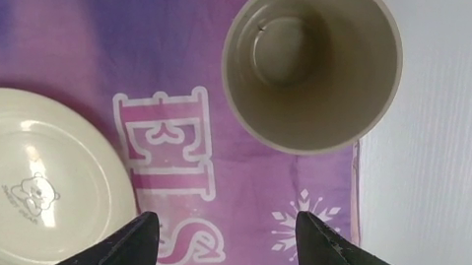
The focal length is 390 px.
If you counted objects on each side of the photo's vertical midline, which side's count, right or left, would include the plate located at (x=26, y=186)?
left

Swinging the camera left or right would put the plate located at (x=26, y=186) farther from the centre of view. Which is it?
right

